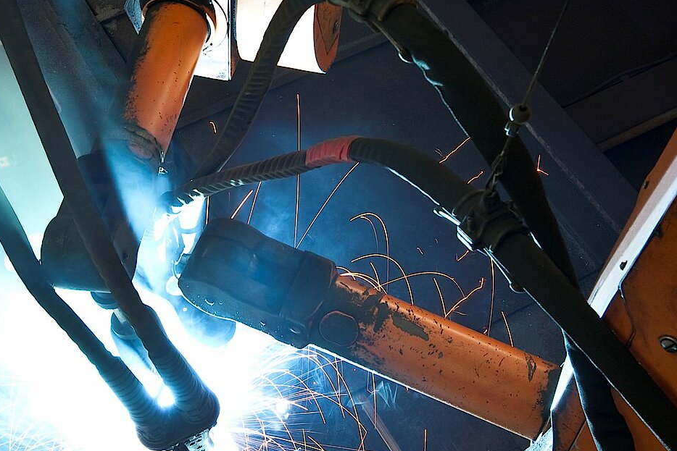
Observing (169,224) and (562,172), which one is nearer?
(169,224)

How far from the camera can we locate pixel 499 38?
3.47m

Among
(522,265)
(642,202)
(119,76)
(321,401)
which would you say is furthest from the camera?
(119,76)

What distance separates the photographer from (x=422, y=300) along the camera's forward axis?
9.23 ft

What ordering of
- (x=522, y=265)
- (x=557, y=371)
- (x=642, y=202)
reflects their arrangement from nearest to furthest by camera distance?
1. (x=522, y=265)
2. (x=642, y=202)
3. (x=557, y=371)

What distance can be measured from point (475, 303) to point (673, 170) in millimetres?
1728

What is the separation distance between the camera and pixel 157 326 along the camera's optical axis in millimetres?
1176

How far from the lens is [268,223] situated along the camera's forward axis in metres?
2.95

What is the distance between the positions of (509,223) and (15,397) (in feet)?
6.63

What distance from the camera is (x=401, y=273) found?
9.42 ft

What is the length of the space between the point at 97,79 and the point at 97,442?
3.97ft

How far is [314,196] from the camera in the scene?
301cm

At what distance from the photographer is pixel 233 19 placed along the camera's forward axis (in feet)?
7.17

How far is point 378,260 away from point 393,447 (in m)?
0.58

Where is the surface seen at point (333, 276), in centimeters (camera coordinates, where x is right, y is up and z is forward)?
(-1, -9, 164)

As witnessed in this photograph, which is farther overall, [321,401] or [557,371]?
[321,401]

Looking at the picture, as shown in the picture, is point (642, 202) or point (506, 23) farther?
point (506, 23)

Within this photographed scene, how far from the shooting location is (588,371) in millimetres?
1192

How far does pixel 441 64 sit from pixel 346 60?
7.20ft

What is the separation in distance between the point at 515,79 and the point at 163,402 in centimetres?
221

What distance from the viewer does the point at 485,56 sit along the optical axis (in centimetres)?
329

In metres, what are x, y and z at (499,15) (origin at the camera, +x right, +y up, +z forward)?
(0.60, 0.79, 3.59)

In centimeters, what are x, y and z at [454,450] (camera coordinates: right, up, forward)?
(30, -58, 255)
